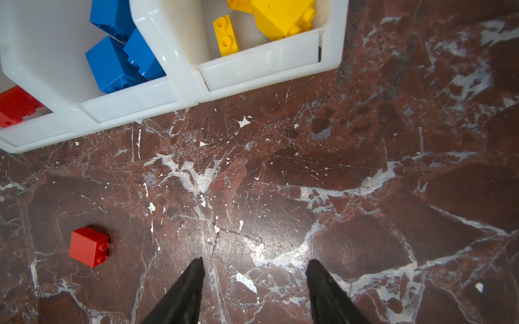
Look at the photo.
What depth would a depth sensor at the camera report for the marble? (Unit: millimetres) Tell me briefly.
Somewhere near 166 millimetres.
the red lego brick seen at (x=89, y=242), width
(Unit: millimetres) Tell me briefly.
It's about 45 millimetres across.
